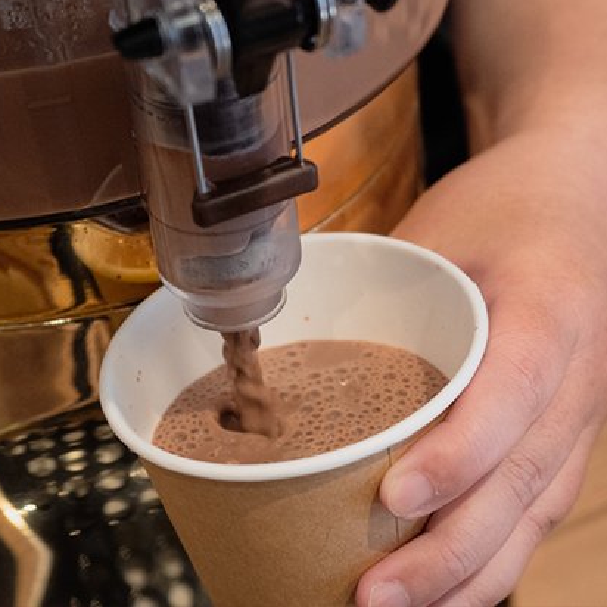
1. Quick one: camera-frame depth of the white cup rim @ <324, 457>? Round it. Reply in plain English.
The distance between the camera and the white cup rim @ <324, 457> comes out to 17 inches.
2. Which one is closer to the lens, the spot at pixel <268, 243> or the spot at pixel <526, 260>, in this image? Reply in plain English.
Looking at the spot at pixel <268, 243> and the spot at pixel <526, 260>, what sits nearer the lens is the spot at pixel <268, 243>.
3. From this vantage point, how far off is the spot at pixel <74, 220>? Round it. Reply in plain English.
In camera coordinates, the spot at pixel <74, 220> has a depth of 19 inches.
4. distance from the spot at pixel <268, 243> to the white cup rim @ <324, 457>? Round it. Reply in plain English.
The spot at pixel <268, 243> and the white cup rim @ <324, 457> sit about 2 inches from each other.
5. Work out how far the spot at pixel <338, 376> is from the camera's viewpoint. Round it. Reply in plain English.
From where the picture was taken, the spot at pixel <338, 376> is about 20 inches away.
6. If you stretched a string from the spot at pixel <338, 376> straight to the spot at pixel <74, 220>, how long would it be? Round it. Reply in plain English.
The 3D distance between the spot at pixel <338, 376> and the spot at pixel <74, 220> comes to 3 inches.
